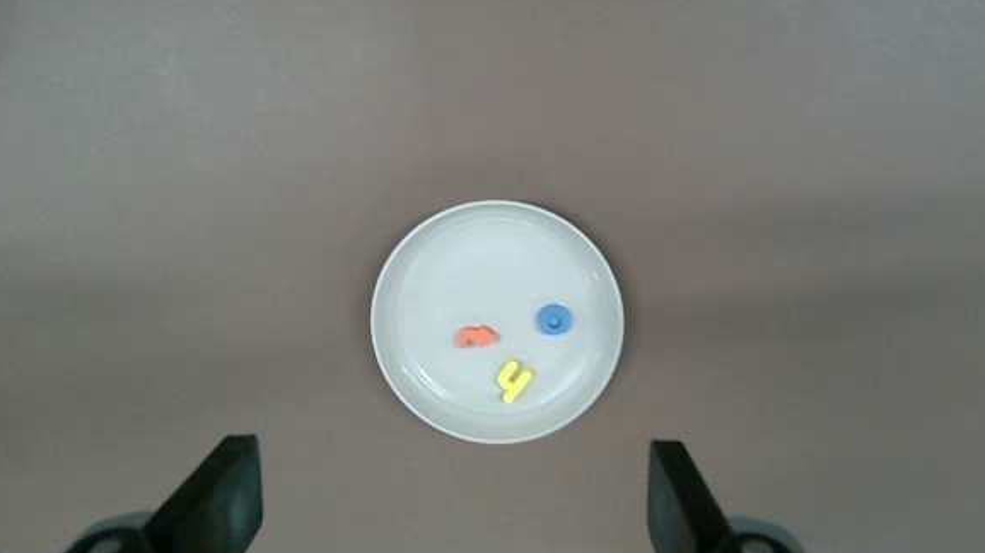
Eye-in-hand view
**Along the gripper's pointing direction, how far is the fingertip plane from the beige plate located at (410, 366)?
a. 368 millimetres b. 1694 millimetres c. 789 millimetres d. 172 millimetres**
a

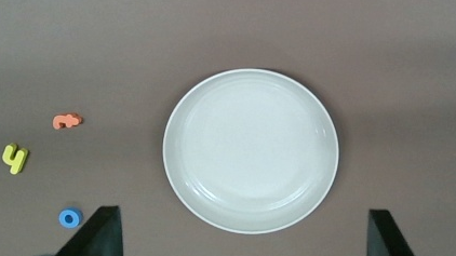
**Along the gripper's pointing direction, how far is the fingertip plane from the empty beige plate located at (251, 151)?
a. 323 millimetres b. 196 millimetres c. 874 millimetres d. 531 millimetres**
a

